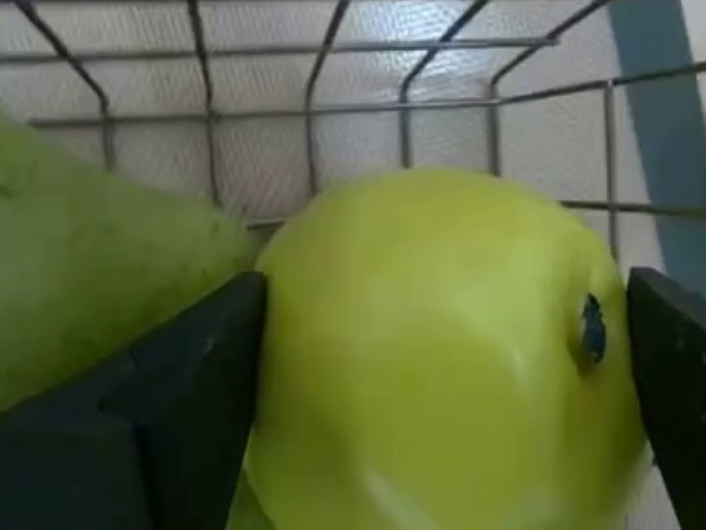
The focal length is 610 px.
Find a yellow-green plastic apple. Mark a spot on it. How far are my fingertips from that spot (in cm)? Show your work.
Where the fingertips would meet: at (429, 299), depth ≈ 10.9 cm
Yellow-green plastic apple: at (448, 418), depth ≈ 8.2 cm
Forward = object depth - fingertip depth = 8.2 - 10.9 = -2.7 cm
Right of the fingertips ≈ 0.0 cm
Down from the fingertips ≈ 1.2 cm
Straight-line distance = √(forward² + right² + down²) = √((-2.7)² + 0.0² + 1.2²) = 3.0 cm
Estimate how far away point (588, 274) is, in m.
0.092
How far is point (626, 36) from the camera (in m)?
0.189
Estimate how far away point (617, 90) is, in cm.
18.9
